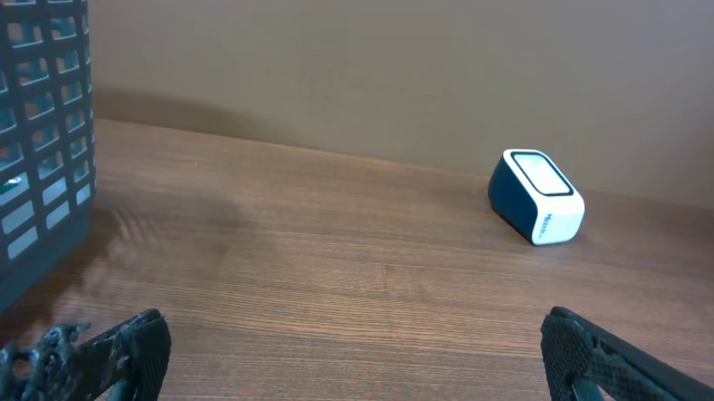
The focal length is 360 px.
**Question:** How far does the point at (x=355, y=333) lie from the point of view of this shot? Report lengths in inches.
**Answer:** 11.9 in

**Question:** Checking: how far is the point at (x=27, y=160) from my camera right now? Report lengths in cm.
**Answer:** 23.6 cm

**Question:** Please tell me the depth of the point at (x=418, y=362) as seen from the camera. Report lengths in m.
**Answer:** 0.289 m

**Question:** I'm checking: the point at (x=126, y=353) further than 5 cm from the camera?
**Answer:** yes

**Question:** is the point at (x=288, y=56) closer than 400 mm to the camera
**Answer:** no

